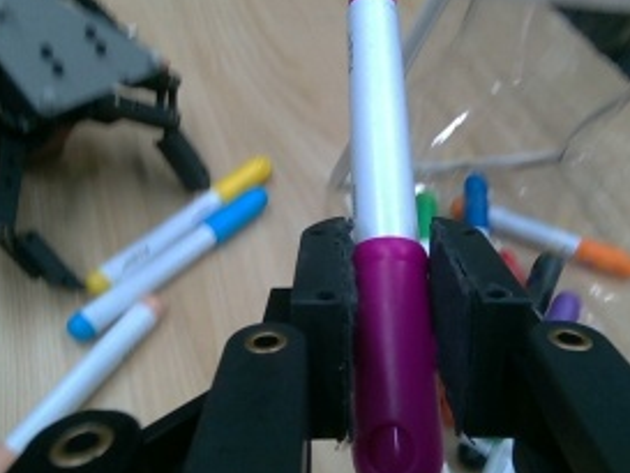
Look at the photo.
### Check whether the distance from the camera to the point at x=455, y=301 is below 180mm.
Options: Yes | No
Yes

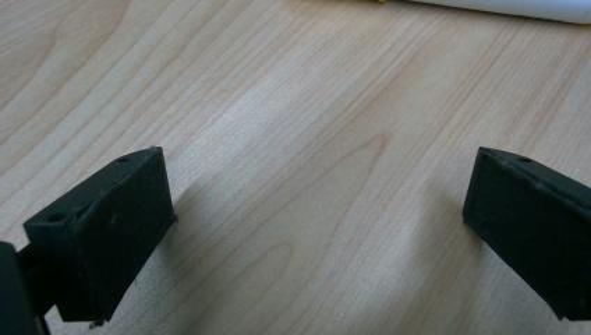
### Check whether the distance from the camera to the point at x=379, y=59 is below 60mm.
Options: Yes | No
No

